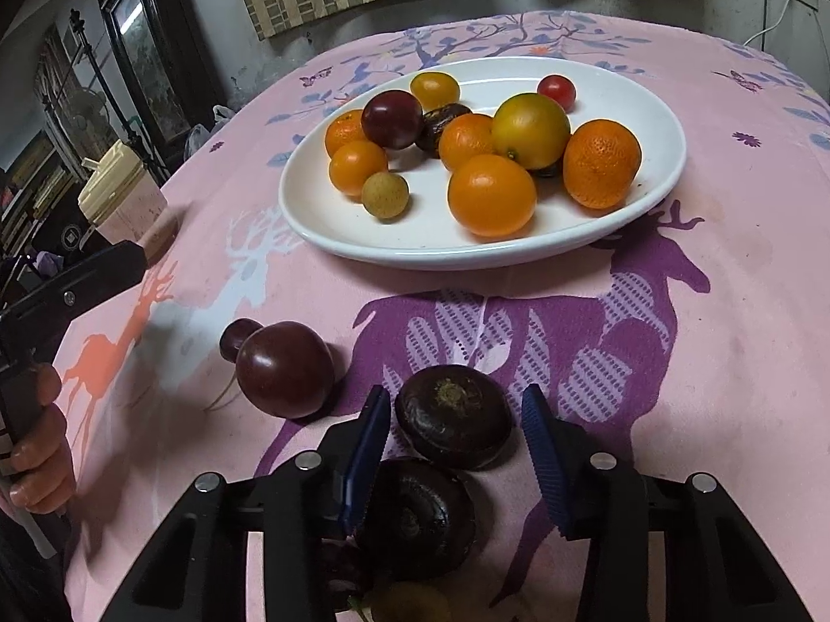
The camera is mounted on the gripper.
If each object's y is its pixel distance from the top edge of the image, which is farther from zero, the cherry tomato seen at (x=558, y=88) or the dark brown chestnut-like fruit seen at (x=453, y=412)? the dark brown chestnut-like fruit
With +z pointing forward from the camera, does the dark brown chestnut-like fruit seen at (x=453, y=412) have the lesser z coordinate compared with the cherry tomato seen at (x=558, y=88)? yes
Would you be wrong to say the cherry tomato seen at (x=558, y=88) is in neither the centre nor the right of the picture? yes
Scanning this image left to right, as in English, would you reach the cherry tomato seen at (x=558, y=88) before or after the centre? after
